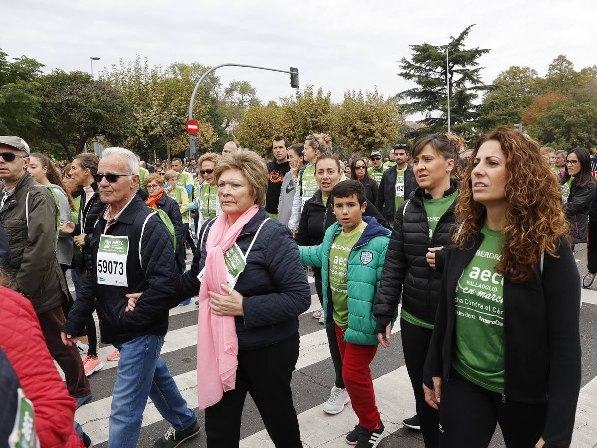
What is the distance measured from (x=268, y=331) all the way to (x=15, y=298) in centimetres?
131

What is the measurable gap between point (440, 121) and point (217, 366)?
150ft

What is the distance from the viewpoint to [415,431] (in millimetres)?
3509

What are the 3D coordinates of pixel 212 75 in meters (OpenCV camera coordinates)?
(-14.67, -25.16, 76.65)

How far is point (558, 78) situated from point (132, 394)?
67.7 metres

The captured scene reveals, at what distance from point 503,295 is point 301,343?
374 centimetres

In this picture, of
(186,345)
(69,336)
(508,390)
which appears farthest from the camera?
(186,345)

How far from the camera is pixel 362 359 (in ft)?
10.3

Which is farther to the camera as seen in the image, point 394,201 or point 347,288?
point 394,201

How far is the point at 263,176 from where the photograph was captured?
2.75 m

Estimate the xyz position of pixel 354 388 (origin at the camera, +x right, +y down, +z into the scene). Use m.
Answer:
(0.39, 1.14, 3.13)

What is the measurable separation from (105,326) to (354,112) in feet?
86.2

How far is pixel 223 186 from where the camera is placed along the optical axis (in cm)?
264

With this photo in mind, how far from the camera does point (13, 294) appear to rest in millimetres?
1503

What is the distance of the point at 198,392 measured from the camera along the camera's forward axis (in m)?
2.49

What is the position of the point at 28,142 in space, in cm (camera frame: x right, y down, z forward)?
(-1549, -469, 2588)

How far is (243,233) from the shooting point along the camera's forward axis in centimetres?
254

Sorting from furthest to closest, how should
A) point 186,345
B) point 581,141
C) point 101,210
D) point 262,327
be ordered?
point 581,141
point 186,345
point 101,210
point 262,327

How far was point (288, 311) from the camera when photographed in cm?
246

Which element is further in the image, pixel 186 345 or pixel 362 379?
pixel 186 345

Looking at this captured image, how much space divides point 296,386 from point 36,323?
3.17 meters

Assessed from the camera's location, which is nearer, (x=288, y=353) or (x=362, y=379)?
(x=288, y=353)

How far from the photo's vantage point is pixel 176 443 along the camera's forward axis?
3370mm
